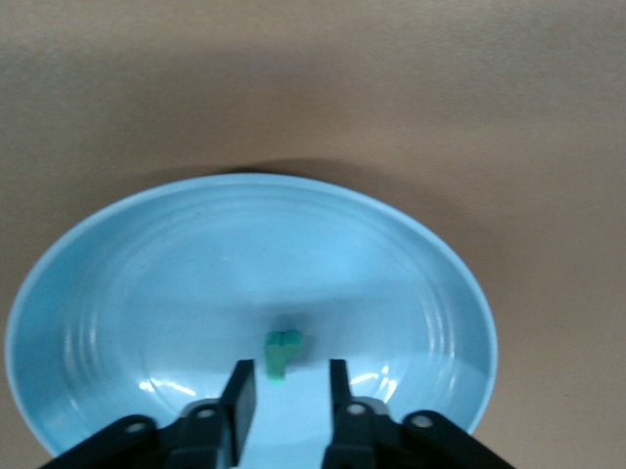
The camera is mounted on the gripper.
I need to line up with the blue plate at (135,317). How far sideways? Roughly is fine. 3 inches left.
